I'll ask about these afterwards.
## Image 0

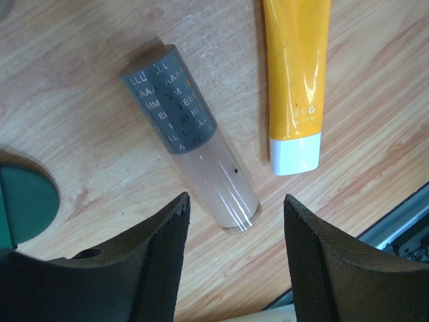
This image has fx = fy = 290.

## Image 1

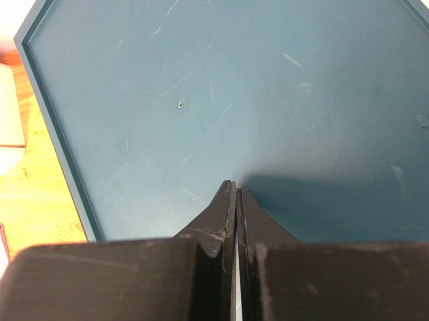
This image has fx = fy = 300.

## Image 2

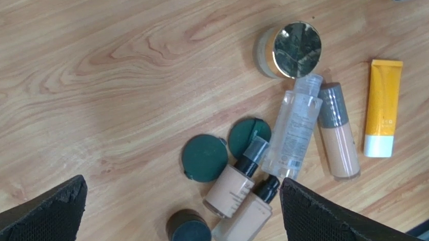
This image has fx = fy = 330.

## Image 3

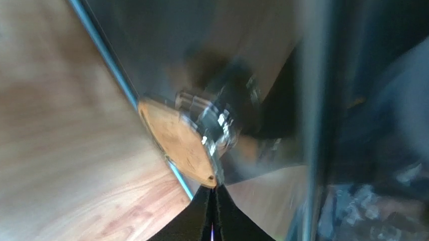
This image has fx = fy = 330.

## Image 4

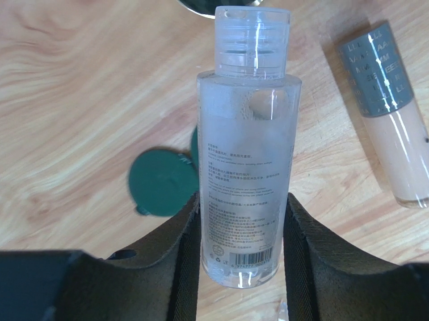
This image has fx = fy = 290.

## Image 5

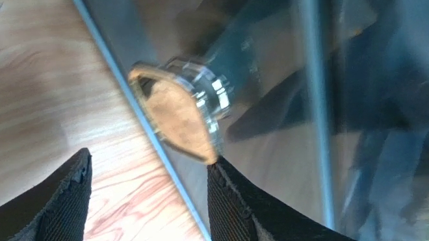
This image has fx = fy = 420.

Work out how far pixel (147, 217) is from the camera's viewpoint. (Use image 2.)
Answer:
14.3 in, roughly.
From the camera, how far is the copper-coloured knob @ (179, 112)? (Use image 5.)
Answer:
4.6 in.
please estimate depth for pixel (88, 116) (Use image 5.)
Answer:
Approximately 6.1 in.
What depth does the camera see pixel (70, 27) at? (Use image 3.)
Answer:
Its depth is about 4.2 in.
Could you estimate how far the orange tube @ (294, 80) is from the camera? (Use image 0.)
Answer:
Somewhere near 6.4 in.
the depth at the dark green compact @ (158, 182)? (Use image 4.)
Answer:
Close to 8.5 in.
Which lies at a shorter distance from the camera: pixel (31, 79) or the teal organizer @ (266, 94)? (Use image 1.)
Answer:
It's the teal organizer @ (266, 94).
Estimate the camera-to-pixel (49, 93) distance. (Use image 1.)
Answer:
10.1 in or so.
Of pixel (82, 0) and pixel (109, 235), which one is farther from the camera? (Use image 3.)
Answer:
pixel (109, 235)
